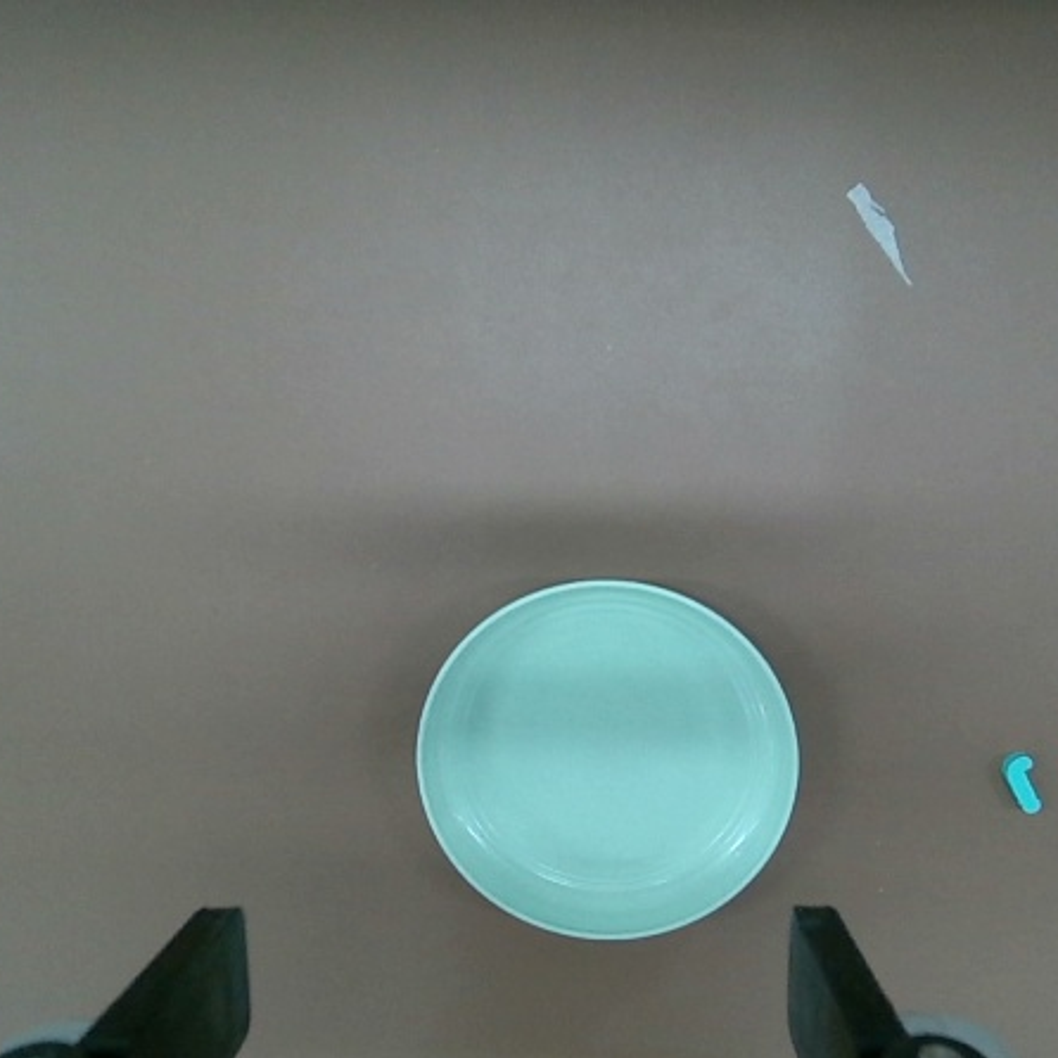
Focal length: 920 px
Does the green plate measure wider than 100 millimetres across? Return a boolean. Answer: true
